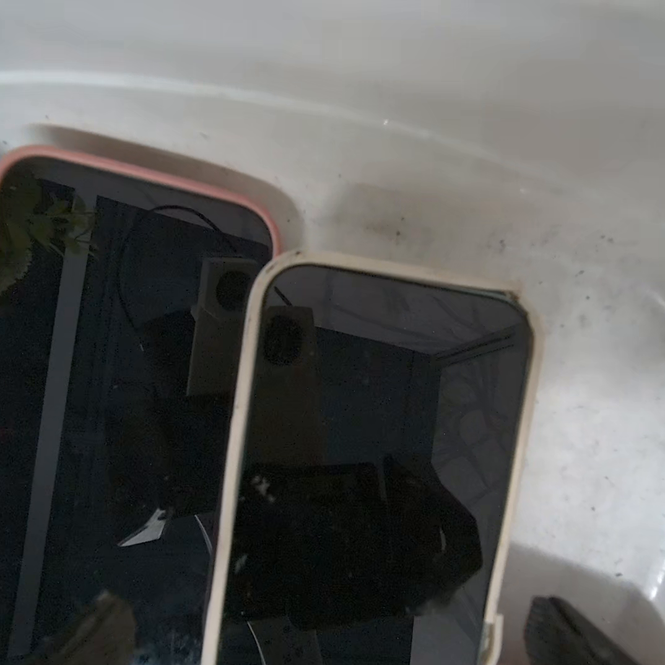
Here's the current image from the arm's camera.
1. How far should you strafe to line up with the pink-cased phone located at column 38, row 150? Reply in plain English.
The arm's lateral step to align the jaws with the pink-cased phone located at column 38, row 150 is 7 centimeters left.
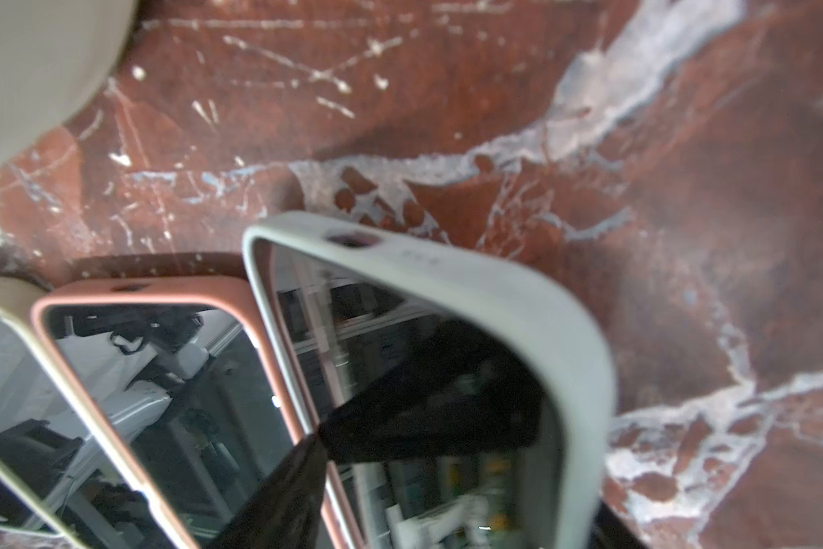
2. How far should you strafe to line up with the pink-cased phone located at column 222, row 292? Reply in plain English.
The arm's lateral step to align the jaws with the pink-cased phone located at column 222, row 292 is 5 centimeters left.
